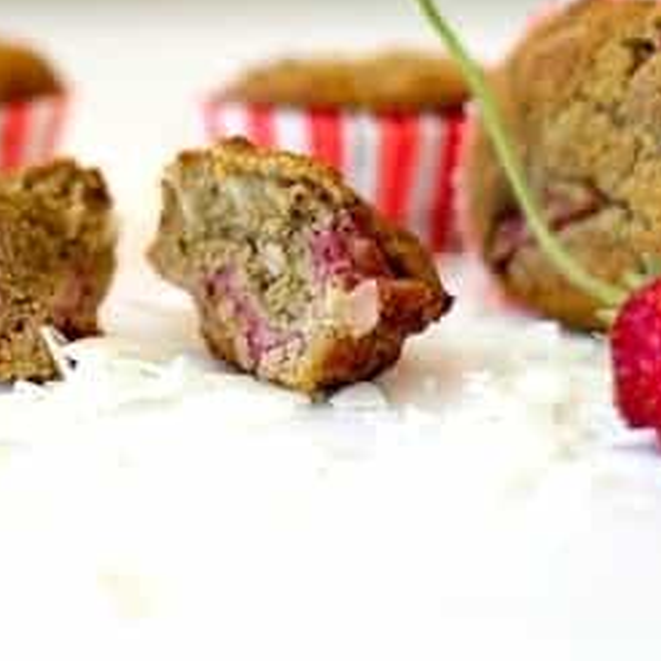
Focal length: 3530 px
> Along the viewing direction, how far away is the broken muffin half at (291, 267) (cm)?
62.3cm
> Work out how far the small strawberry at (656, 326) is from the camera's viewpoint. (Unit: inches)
22.9in
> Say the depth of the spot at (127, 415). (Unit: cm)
60.6cm
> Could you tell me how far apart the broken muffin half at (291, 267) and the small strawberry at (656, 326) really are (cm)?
7.2cm
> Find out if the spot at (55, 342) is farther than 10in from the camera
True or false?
True
